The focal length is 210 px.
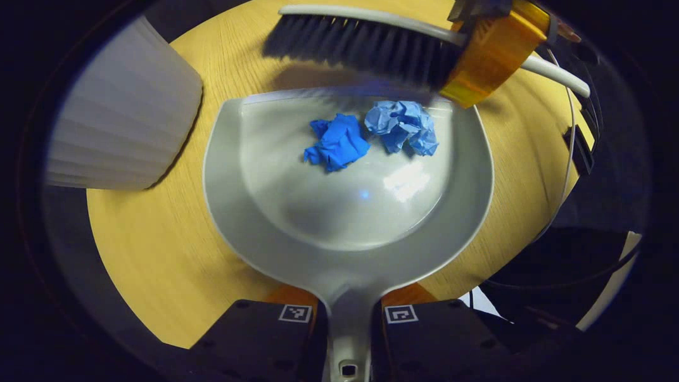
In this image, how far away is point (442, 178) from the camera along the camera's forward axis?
141 mm

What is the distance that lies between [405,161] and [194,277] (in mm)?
247

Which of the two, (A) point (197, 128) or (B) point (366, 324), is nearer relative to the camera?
(B) point (366, 324)

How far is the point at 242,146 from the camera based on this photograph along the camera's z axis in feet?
0.481

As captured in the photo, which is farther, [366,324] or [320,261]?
[320,261]

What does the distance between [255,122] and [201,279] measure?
18.9 cm

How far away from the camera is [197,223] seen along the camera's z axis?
6.33 inches

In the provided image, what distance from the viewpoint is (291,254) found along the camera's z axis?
0.128 meters

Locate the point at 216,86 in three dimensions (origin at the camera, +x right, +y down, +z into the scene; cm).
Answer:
(-13.6, -12.9, 16.3)

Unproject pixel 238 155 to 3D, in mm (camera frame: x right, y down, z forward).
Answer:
(-80, -32, 145)

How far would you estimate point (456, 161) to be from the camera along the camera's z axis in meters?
0.136

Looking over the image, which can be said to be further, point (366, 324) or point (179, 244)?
point (179, 244)

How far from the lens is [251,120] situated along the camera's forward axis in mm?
145

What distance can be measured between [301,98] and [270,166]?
6.5cm

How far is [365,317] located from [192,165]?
20.5 centimetres

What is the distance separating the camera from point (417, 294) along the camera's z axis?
0.089 m

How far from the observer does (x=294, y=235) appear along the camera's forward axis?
0.145m

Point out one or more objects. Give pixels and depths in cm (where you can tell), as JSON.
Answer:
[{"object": "ribbed white garbage bin", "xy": [123, 108]}, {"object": "dustpan", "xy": [348, 194], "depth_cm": 14.5}, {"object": "broom", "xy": [364, 38]}, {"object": "desktop", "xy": [152, 251]}, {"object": "cable", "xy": [571, 149]}]
